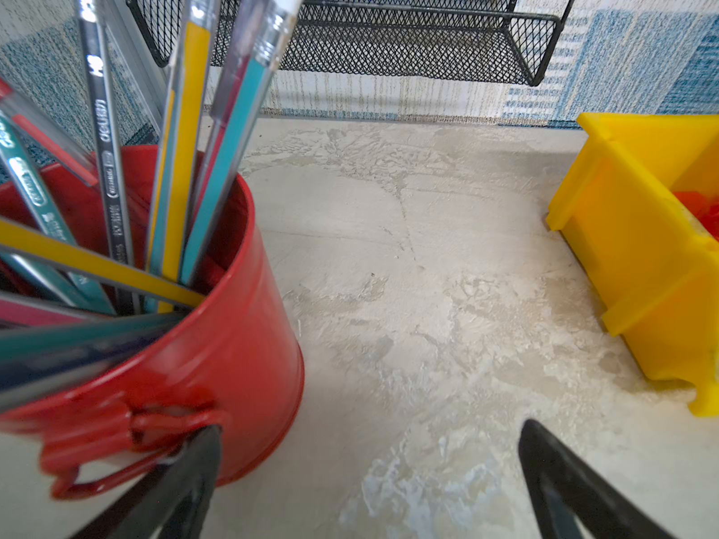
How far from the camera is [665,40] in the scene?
316mm

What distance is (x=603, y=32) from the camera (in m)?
0.316

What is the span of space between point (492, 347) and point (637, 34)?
0.389 meters

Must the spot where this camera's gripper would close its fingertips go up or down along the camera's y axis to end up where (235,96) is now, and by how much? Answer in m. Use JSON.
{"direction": "up", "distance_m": 0.093}

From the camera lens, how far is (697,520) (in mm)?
136

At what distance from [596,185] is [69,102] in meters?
0.455

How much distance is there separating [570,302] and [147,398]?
0.237 metres

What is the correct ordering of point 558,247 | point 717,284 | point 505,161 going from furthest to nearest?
1. point 505,161
2. point 558,247
3. point 717,284

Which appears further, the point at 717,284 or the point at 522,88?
the point at 522,88

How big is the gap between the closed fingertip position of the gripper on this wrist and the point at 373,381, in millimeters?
80

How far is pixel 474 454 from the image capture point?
153 millimetres

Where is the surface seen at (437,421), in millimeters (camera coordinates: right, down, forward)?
(42, 76, 162)

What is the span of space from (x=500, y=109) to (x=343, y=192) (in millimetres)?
257

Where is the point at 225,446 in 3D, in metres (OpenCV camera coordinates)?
(-0.039, 0.048, 0.091)

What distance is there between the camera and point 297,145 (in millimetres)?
325

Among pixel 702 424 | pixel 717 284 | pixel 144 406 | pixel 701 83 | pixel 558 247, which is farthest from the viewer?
pixel 701 83

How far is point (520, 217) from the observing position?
25.7 cm

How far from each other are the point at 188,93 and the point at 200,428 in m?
0.091

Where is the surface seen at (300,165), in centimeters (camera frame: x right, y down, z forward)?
(-5.9, -9.8, 30.2)

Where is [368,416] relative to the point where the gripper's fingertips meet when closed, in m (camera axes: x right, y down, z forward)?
(0.001, 0.026, 0.068)

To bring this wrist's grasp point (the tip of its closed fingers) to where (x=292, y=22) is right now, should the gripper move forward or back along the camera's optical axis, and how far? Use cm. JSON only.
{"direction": "back", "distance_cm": 2.0}

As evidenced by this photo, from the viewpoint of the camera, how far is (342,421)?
163 mm

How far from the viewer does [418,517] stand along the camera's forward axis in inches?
5.47

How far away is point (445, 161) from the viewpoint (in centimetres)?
30.8

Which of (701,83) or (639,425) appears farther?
(701,83)

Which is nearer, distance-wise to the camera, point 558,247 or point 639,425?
point 639,425

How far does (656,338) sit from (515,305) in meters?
0.072
